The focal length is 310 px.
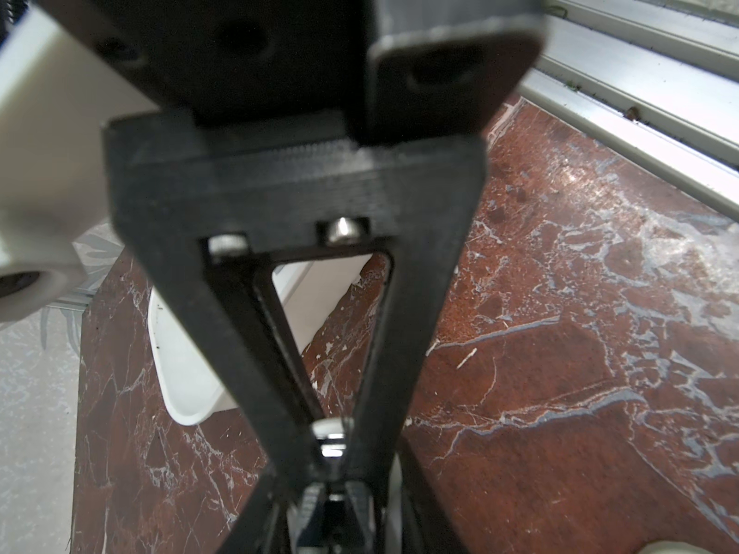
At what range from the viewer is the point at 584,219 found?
0.169 m

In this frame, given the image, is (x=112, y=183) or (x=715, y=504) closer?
(x=112, y=183)

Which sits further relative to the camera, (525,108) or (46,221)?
(525,108)

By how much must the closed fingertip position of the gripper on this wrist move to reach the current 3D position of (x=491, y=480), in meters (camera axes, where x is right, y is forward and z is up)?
(0.069, 0.070, -0.046)

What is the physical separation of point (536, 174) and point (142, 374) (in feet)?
1.591

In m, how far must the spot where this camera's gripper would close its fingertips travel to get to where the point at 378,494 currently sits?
0.028

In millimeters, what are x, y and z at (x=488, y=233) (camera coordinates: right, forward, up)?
(71, 193, 24)

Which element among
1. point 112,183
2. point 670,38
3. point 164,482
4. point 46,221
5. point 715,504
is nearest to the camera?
point 112,183

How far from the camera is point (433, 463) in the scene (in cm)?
18.0

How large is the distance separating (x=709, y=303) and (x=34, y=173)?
0.757 feet

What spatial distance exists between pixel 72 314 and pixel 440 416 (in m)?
0.791

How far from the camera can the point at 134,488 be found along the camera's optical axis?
1.126ft

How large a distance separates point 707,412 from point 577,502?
0.061 metres

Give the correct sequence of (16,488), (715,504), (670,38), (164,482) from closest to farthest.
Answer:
(715,504) < (670,38) < (164,482) < (16,488)

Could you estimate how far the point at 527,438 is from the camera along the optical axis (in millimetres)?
160

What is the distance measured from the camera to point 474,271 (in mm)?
193

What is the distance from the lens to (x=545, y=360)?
0.164 meters

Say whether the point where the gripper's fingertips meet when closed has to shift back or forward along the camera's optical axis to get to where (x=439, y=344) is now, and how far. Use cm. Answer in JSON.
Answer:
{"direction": "forward", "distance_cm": 10.0}

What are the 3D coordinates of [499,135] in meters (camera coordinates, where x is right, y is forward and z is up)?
(0.082, 0.204, 0.084)

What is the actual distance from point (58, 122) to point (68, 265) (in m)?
0.040

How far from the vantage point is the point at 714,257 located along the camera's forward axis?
0.464ft

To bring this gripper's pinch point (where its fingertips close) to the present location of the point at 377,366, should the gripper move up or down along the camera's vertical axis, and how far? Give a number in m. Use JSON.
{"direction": "up", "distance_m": 0.034}

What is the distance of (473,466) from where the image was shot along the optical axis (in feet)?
0.555

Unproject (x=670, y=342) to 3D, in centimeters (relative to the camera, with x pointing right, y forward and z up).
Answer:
(12.7, 14.2, -2.6)

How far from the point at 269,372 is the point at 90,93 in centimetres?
6.4

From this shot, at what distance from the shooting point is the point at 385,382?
6.1 centimetres

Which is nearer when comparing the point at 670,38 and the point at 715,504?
the point at 715,504
